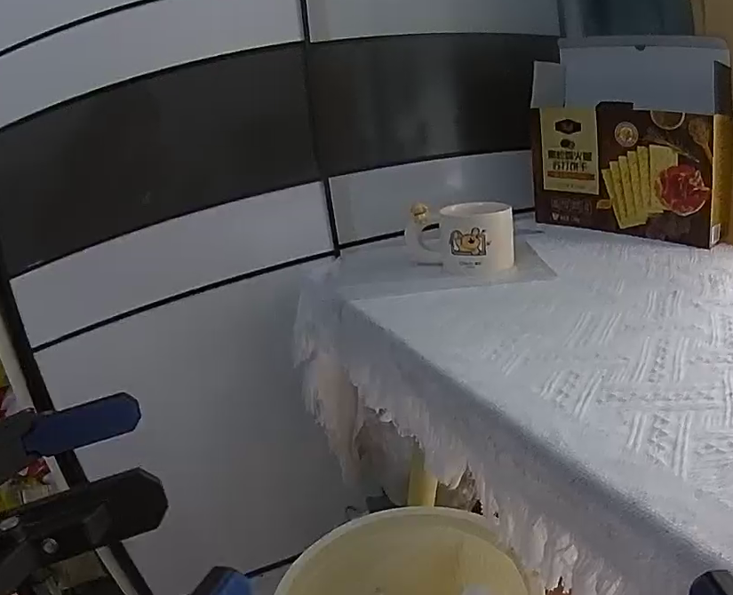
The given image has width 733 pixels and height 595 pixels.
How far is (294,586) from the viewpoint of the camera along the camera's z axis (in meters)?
0.438

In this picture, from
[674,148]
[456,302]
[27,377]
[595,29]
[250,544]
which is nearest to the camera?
[456,302]

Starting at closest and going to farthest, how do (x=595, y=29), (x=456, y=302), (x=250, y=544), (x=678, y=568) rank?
1. (x=678, y=568)
2. (x=456, y=302)
3. (x=595, y=29)
4. (x=250, y=544)

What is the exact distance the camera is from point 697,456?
282mm

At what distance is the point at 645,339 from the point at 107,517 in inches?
18.30

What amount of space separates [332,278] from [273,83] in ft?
1.170

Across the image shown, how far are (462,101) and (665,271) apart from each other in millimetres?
529

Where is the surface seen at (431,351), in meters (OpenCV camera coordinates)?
(0.060, 0.050, 0.500)

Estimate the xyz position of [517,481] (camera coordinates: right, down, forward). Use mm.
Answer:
(107, 130, 362)

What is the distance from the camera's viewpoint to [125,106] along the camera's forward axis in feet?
2.549

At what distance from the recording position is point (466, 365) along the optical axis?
462 mm

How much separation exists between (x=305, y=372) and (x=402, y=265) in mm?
251

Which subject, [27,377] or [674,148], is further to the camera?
[27,377]

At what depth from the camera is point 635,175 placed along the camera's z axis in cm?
78.4

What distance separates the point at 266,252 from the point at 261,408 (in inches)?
11.10

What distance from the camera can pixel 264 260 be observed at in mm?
913

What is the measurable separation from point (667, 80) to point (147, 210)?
0.845 m

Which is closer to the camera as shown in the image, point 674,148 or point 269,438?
point 674,148

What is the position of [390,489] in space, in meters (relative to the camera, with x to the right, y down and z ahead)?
(0.038, 0.339, 0.926)

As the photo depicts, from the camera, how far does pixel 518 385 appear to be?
0.413 m

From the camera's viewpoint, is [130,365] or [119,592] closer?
[130,365]

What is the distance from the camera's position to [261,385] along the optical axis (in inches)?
37.81

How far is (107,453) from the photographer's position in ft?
2.907
